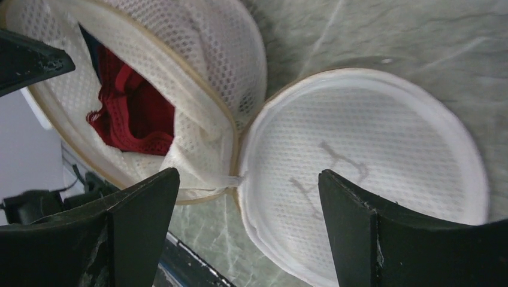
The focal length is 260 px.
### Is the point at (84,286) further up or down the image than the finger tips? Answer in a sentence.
In the image, the point at (84,286) appears further down.

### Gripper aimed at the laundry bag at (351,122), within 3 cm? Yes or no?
No.

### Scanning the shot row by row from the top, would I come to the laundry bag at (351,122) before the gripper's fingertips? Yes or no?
Yes.

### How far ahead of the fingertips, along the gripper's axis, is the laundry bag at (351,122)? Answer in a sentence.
Looking down the gripper's axis, the fingertips are behind the laundry bag at (351,122) by 44 mm.

